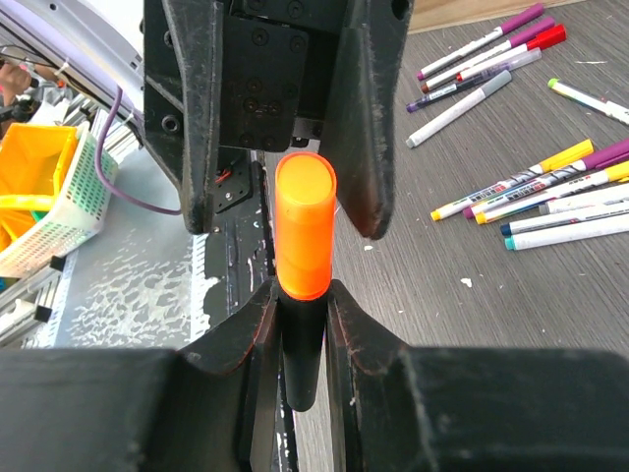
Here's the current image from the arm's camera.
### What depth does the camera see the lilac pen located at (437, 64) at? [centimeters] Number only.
45.3

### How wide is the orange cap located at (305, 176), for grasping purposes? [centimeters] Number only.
1.6

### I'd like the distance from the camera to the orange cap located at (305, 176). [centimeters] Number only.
9.4

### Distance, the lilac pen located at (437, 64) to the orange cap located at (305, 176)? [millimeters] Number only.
435

